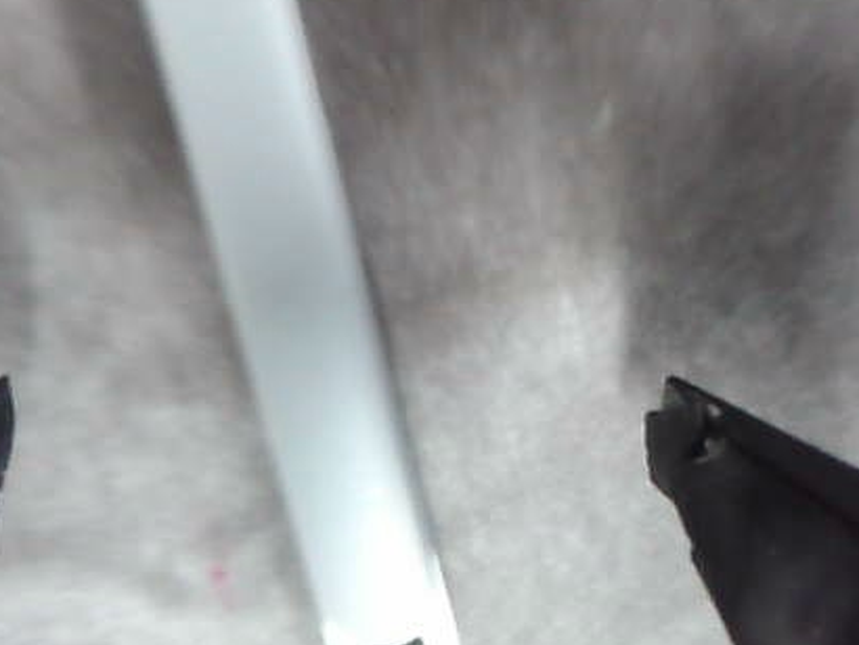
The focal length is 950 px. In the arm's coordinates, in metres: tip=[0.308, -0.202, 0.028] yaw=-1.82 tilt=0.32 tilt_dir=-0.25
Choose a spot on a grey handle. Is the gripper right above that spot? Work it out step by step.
Grey handle: at (260, 197)
Where the gripper would land: (338, 392)
Error right in the picture ≈ -0.010 m
Error up in the picture ≈ 0.031 m
Picture right, in the arm's axes = (cos(yaw), sin(yaw)) = (cos(-1.82), sin(-1.82)) = (-0.247, -0.969)
Picture up, in the arm's axes = (-sin(yaw), cos(yaw)) = (0.969, -0.247)
Move = error right · picture right + error up · picture up = -0.010 · (-0.247, -0.969) + 0.031 · (0.969, -0.247) = (0.033, 0.002) m
Target = tip + move = (0.308, -0.202) + (0.033, 0.002) = (0.341, -0.200) m
Length of the move = √(0.033² + 0.002²) = 0.033 m
Lined up (within 0.02 m)? 0.033 ≥ 0.02, so no
